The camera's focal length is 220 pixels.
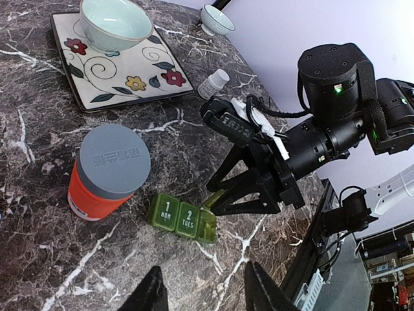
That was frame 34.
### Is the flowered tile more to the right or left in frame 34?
left

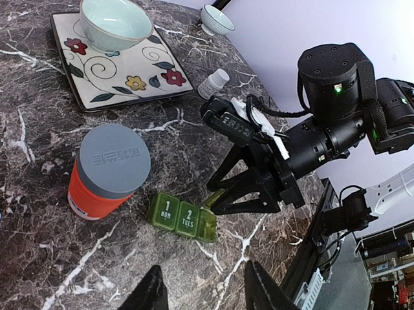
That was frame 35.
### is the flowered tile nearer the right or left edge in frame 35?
left

